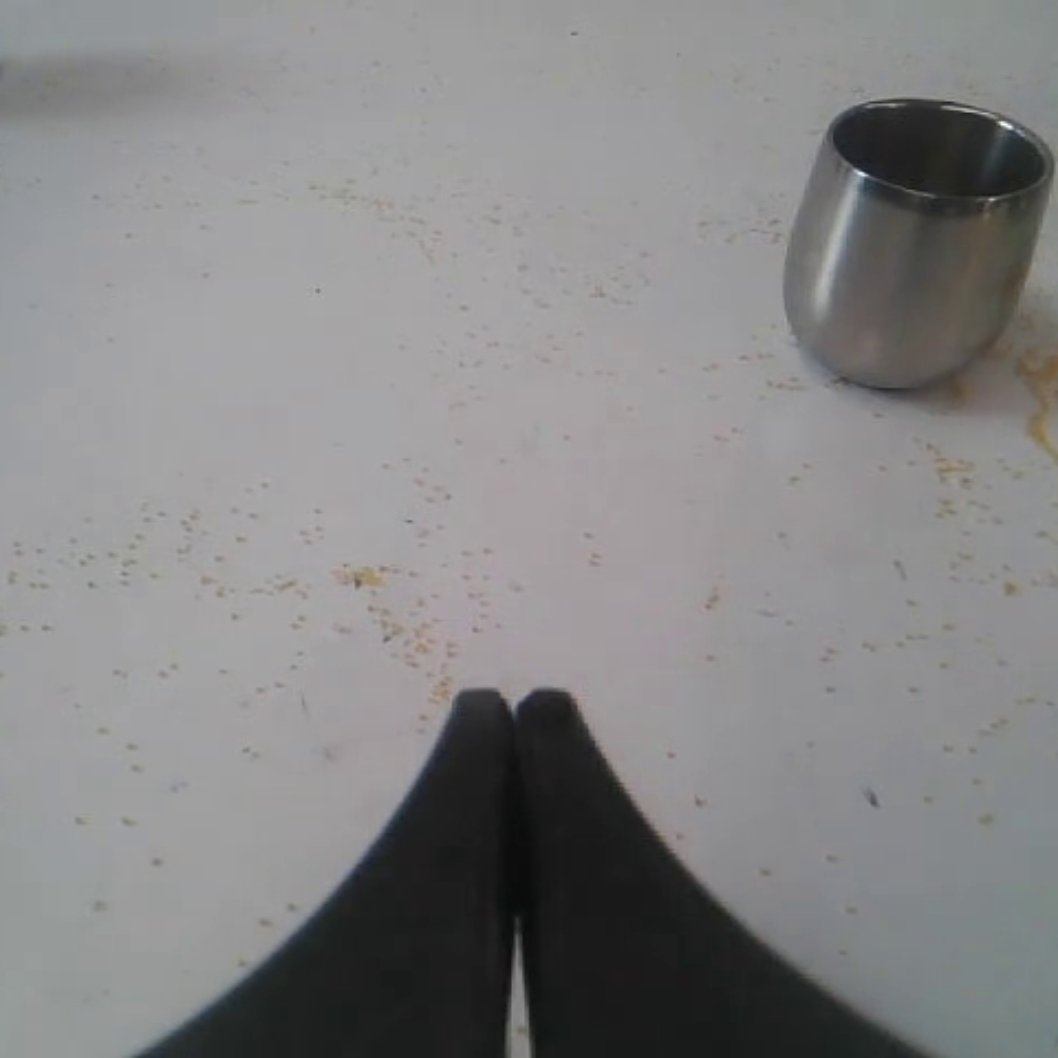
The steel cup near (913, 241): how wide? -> 7.2 centimeters
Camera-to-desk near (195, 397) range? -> 36.6 centimeters
